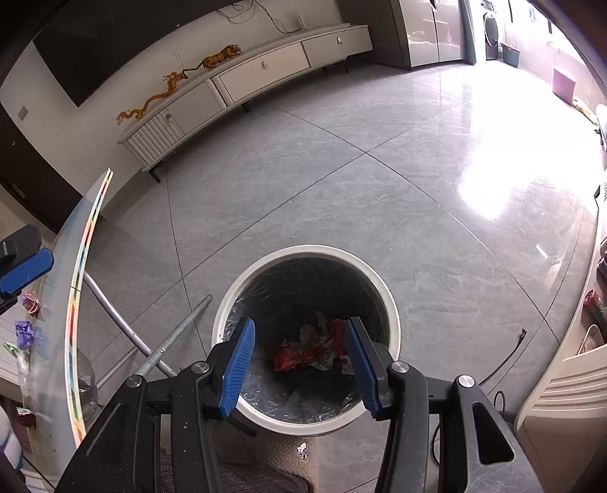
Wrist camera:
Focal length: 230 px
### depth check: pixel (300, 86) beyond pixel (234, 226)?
yes

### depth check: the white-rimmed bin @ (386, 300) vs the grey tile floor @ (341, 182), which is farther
grey tile floor

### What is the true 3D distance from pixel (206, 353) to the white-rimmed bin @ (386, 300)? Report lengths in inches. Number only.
20.8

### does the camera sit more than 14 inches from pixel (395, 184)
yes

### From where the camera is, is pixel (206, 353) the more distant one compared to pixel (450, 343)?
yes

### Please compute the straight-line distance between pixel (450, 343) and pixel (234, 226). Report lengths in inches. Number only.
28.6

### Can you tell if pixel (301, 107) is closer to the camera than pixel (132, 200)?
yes

